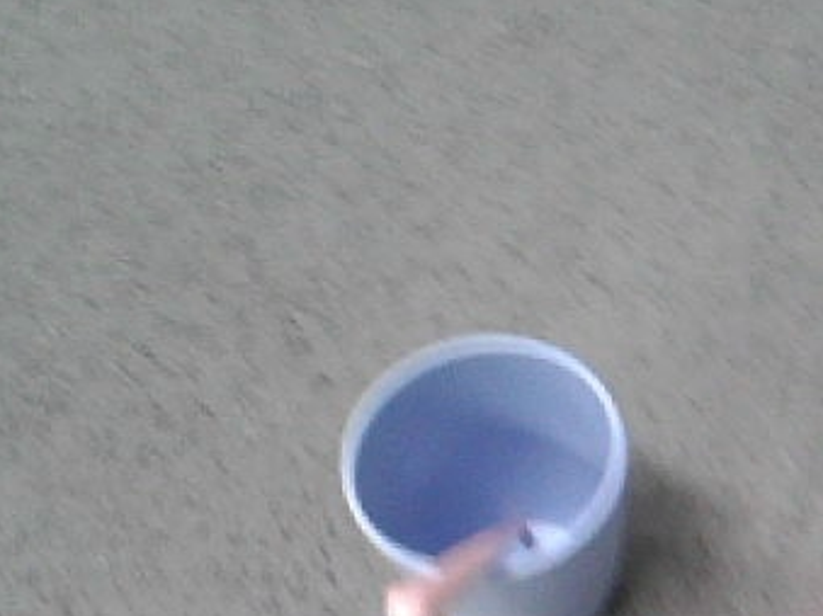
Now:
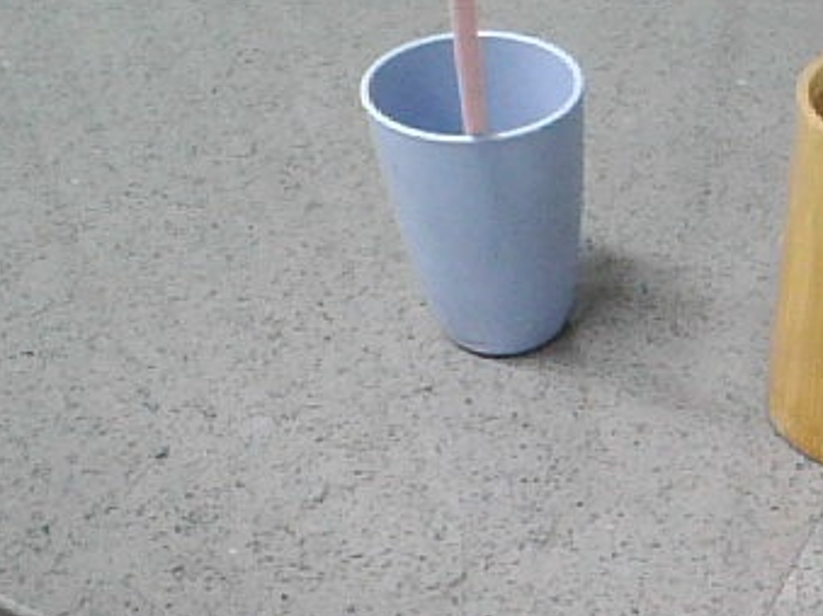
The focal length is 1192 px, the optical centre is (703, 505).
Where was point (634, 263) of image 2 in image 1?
[692, 495]
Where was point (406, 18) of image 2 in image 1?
[443, 23]
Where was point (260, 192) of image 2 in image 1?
[261, 345]
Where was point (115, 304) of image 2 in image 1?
[93, 535]
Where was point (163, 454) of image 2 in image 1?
out of view
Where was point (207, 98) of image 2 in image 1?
[201, 169]
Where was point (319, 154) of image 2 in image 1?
[330, 277]
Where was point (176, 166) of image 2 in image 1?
[163, 293]
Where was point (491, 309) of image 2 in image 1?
out of view
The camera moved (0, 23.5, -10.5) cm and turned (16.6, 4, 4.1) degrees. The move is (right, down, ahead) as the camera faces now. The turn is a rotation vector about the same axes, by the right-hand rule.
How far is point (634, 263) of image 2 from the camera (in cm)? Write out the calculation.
Same point in image 1: (692, 495)
Lens distortion: small
Without the rotation = (692, 495) rotated by (-16.6, -4, -4.1) degrees = (618, 854)
Disparity in y = 854 - 263 = 591 px
Pixels from centre = 854 - 505 = 349 px
Depth = (focal length * move down - pixels from centre * move ahead) / disparity = (1192 * 23.5 - 349 * (-10.5)) / 591 = (28012 - (-3664.5)) / 591 = 31676.5 / 591 = 53.6 cm
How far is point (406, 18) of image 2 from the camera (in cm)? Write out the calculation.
Same point in image 1: (443, 23)
Lens distortion: small
Without the rotation = (443, 23) rotated by (-16.6, -4, -4.1) degrees = (354, 408)
Disparity in y = 408 - 18 = 390 px
Pixels from centre = 408 - 505 = -97 px
Depth = (focal length * move down - pixels from centre * move ahead) / disparity = (1192 * 23.5 - (-97) * (-10.5)) / 390 = (28012 - 1018.5) / 390 = 26993.5 / 390 = 69.2 cm
